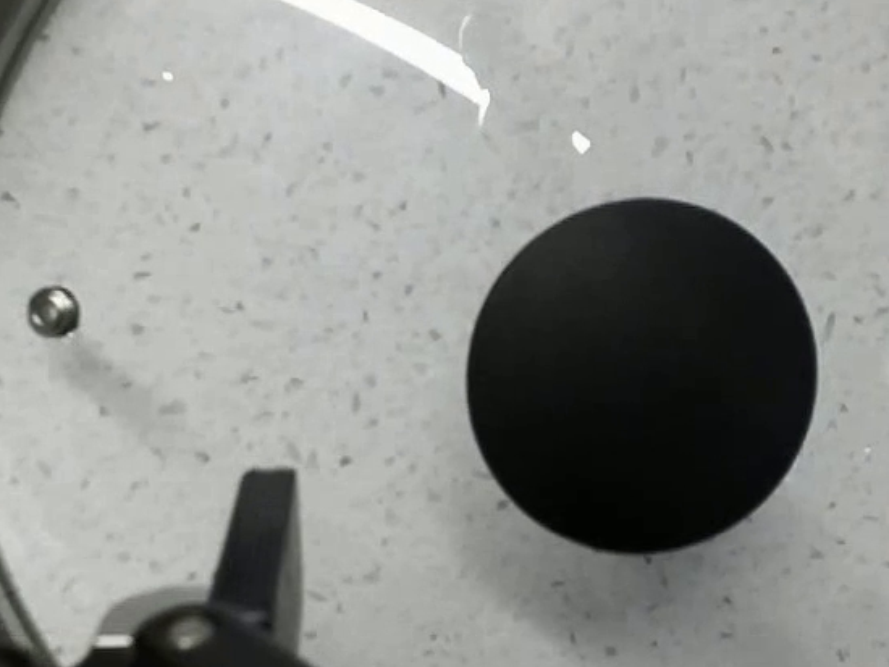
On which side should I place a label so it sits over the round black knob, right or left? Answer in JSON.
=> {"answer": "right"}
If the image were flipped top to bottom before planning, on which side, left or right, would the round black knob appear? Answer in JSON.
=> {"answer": "right"}
